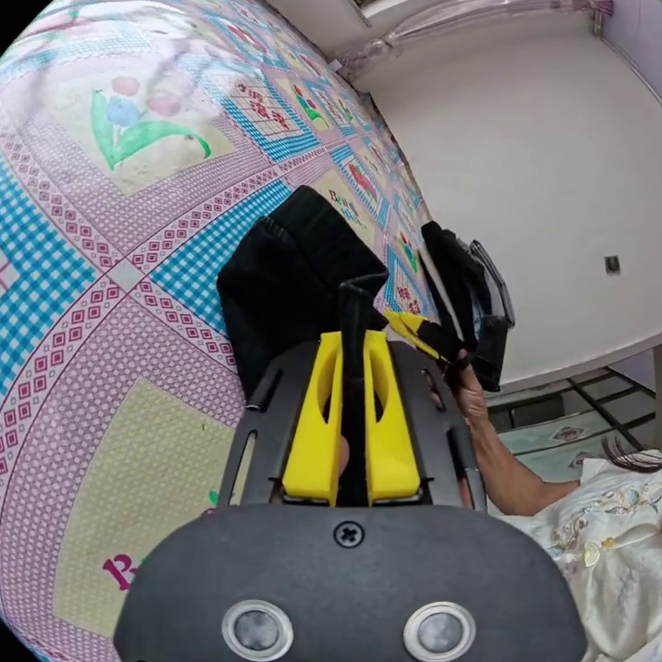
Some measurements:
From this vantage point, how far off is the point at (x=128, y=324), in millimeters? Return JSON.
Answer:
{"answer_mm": 121}
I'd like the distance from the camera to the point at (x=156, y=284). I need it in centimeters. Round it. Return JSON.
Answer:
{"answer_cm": 14}
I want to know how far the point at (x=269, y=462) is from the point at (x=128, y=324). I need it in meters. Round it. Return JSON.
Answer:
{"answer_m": 0.12}
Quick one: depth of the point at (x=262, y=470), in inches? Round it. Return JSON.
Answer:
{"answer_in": 3}
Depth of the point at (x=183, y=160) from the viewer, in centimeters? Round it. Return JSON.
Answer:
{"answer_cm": 18}
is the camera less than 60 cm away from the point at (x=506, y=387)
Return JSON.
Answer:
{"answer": false}
